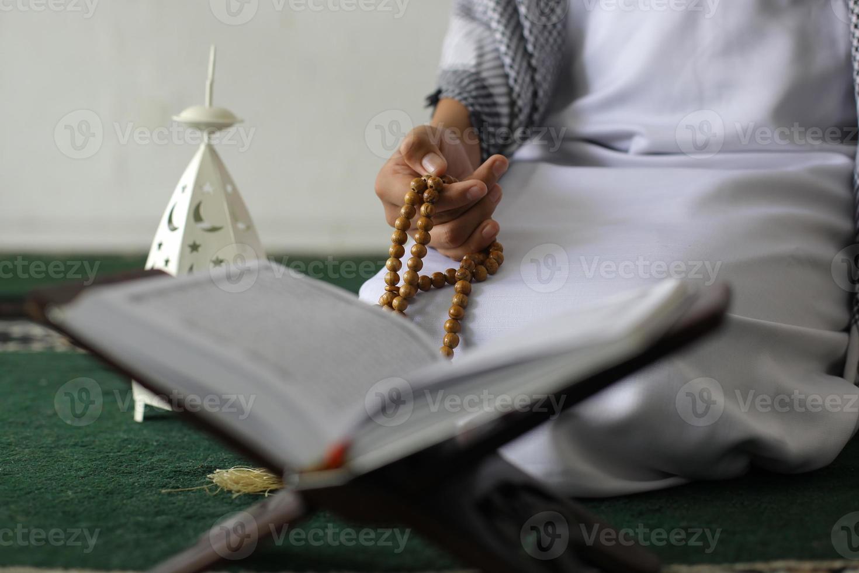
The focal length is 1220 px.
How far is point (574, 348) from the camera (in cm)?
60.4
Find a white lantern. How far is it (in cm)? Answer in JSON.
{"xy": [201, 216], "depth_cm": 102.3}
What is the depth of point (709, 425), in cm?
82.7
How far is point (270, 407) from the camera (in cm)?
59.7
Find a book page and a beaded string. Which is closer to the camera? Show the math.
Book page: pixel (255, 349), depth ≈ 62.3 cm
Beaded string: pixel (418, 251), depth ≈ 87.6 cm
Compare the depths: 62.3 < 87.6
Closer: book page
